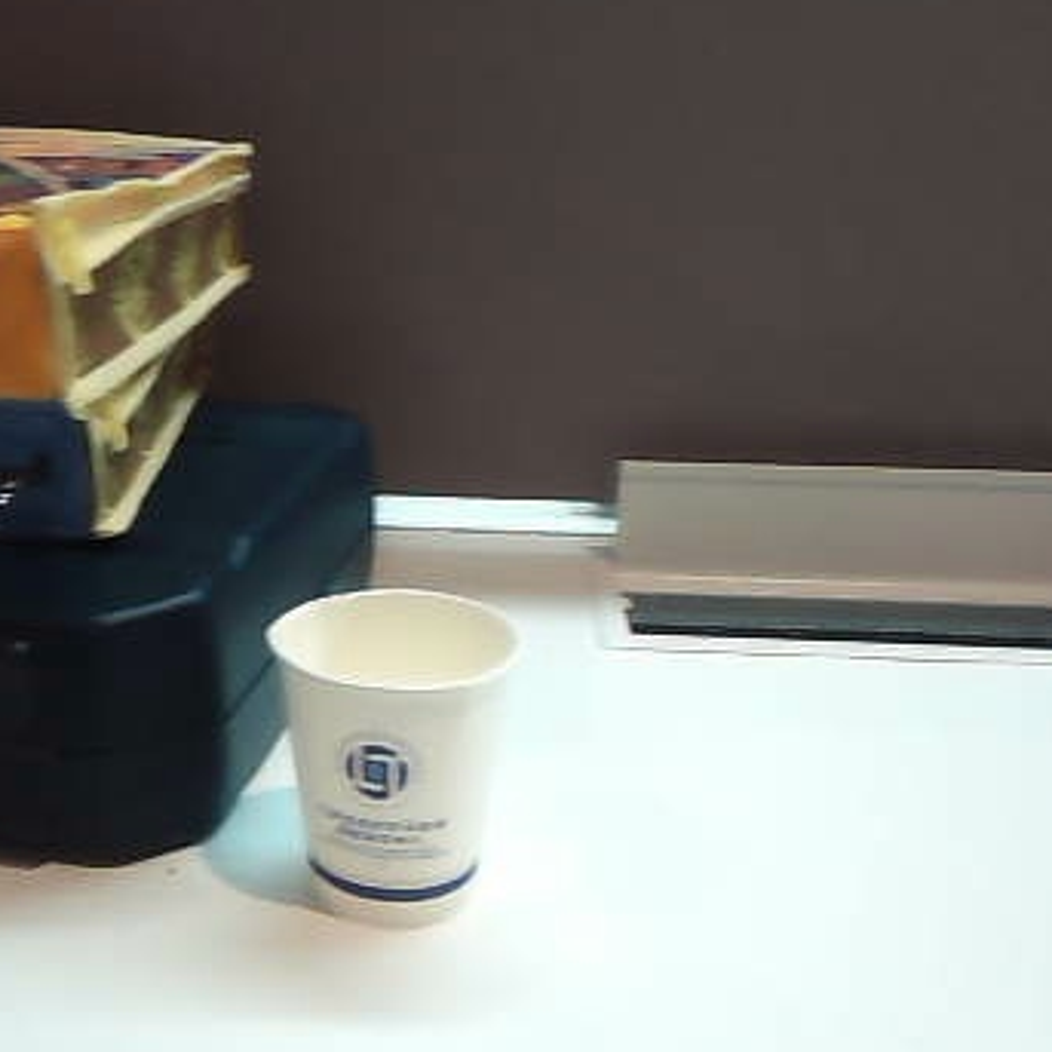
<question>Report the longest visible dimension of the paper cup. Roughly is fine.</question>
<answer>102 millimeters</answer>
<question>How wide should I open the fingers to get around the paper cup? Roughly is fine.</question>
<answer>58 millimeters</answer>
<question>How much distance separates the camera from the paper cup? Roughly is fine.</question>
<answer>378 millimeters</answer>
